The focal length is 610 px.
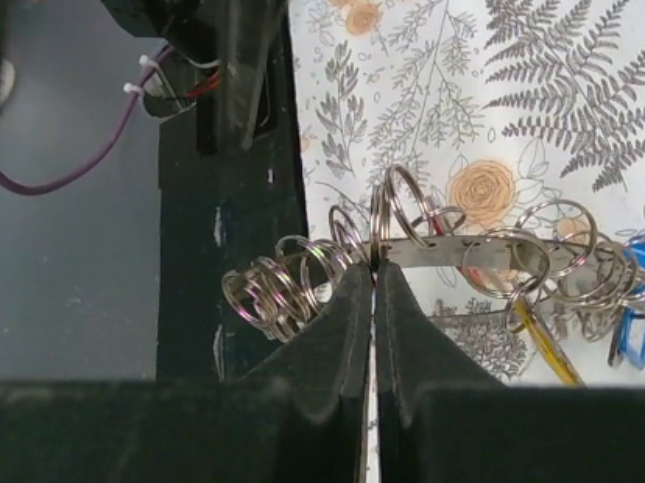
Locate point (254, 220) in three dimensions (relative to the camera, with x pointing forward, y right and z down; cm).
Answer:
(42.5, -4.6, -1.5)

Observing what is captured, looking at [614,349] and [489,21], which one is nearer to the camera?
[614,349]

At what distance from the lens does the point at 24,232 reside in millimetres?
576

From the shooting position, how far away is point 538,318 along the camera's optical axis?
29.3 centimetres

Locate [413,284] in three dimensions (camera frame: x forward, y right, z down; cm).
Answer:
(34.2, 5.1, 2.4)

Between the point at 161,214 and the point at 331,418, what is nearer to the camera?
the point at 331,418

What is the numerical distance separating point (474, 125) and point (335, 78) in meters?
0.118

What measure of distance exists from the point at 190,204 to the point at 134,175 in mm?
81

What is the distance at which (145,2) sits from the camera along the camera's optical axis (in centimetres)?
40.8

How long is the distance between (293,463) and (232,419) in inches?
0.42

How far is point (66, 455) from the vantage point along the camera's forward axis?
0.109ft

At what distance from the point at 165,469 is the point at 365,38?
424 mm

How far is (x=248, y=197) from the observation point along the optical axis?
43.7 cm

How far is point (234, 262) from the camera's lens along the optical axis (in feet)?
1.385

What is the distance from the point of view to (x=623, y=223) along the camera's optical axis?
0.947 feet

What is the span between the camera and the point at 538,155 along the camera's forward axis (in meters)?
0.325

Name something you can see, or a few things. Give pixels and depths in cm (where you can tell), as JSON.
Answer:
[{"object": "blue-headed key", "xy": [642, 287]}, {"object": "brass key", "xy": [546, 343], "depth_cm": 28.3}, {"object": "silver band", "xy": [497, 256]}]

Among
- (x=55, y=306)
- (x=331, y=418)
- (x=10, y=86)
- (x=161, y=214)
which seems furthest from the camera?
(x=10, y=86)
